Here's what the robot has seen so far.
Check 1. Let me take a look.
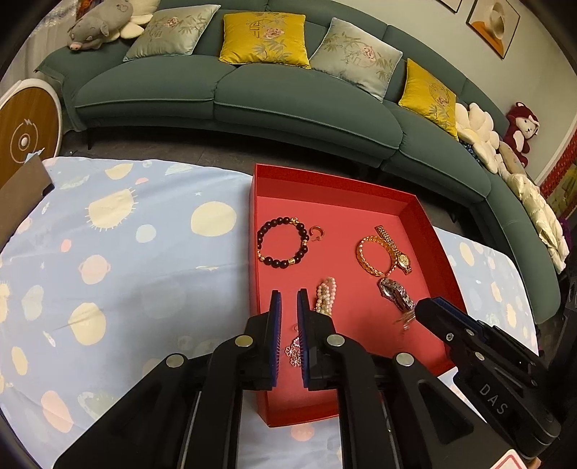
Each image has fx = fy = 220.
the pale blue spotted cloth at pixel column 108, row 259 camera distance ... 0.174 m
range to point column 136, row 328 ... 0.152 m
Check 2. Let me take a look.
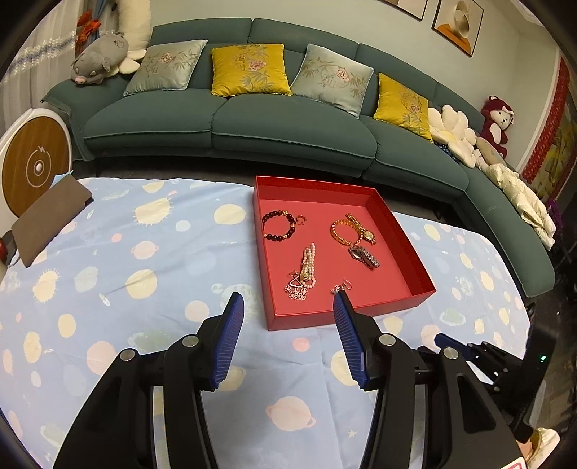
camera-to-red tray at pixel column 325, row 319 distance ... 0.240 m
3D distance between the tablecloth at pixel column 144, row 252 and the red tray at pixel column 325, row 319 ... 0.260 m
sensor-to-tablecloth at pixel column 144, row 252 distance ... 0.271 m
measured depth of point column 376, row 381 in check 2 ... 0.064 m
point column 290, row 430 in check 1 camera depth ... 0.136 m
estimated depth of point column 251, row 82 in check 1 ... 0.616 m
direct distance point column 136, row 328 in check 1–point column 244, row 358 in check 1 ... 0.146 m
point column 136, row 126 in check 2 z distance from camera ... 0.683 m
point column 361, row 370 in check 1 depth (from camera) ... 0.061 m
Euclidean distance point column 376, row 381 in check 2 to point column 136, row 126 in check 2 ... 1.067 m
